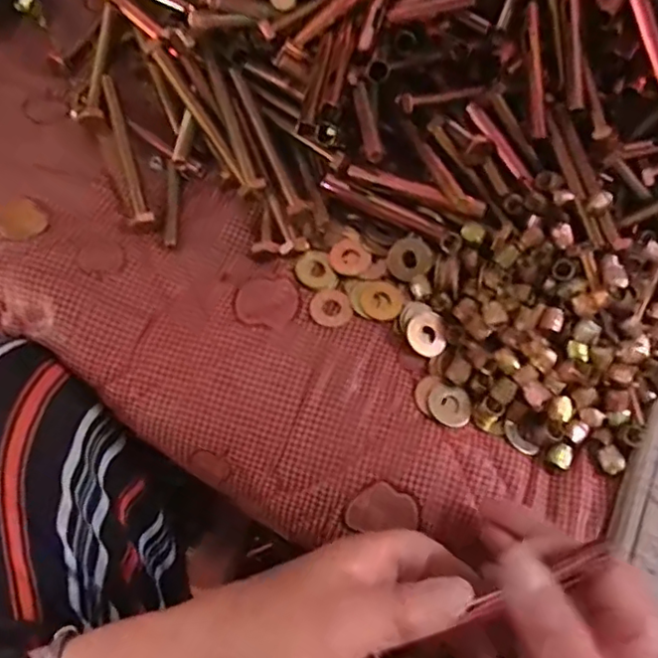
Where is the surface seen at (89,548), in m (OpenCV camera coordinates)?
(-0.127, 0.117, 0.311)

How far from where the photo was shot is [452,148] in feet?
1.172

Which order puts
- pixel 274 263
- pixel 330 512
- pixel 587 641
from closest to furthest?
pixel 587 641, pixel 330 512, pixel 274 263

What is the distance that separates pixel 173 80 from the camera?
13.59 inches

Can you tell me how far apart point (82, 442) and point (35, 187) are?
0.491 ft

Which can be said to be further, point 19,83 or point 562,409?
point 19,83

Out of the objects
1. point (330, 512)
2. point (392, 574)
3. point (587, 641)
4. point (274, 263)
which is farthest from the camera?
point (274, 263)

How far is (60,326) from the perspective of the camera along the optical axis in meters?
0.312

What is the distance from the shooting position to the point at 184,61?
348 mm

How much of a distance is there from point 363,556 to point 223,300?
0.157 meters

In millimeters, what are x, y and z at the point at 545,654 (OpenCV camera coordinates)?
(78, 118, 211)

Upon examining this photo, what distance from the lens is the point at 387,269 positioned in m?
0.344

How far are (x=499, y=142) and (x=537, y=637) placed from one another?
271 mm

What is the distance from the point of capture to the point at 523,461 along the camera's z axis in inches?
12.21

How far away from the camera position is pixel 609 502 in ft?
0.991

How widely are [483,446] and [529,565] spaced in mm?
83

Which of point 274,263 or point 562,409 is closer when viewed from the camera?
point 562,409

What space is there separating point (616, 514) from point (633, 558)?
21mm

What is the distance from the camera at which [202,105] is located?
1.155ft

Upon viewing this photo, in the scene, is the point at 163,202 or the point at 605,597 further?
the point at 163,202

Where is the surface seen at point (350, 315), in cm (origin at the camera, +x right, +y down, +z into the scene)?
(1.2, -0.8, 33.1)

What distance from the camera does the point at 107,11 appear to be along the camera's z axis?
1.248 ft

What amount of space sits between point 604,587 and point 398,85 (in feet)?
1.001
